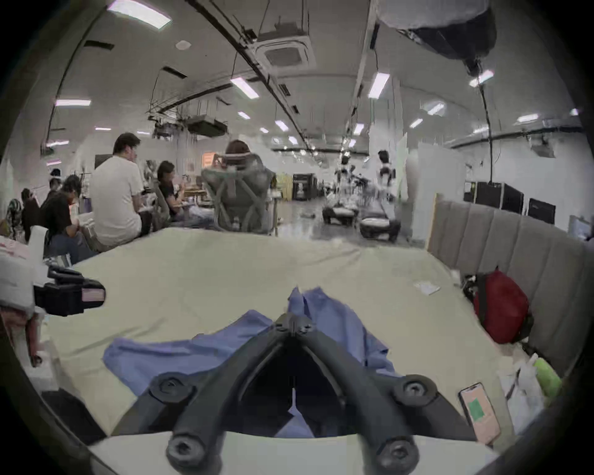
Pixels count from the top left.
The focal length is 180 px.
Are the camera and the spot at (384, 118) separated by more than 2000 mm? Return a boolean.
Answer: True
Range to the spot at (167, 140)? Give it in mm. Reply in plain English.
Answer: The range from the camera to the spot at (167, 140) is 5349 mm.
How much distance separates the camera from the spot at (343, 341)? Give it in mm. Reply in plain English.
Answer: The distance from the camera to the spot at (343, 341) is 340 mm.
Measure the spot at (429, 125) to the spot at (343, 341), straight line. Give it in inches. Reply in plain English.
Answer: From the spot at (429, 125) to the spot at (343, 341) it is 312.4 in.
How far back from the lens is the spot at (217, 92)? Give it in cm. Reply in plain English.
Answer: In camera coordinates, the spot at (217, 92) has a depth of 475.3 cm.
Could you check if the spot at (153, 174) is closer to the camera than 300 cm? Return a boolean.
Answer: True
